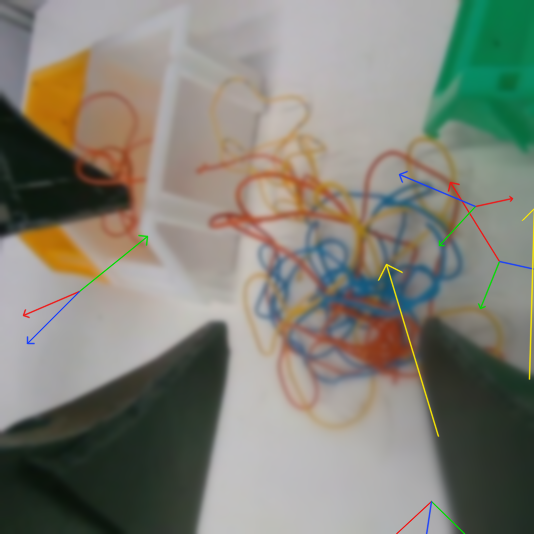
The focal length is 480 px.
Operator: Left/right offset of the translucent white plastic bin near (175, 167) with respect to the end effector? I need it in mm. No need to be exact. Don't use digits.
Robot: Ninety-six millimetres left.
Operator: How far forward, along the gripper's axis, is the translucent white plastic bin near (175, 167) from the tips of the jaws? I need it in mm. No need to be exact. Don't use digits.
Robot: One hundred sixty-five millimetres.
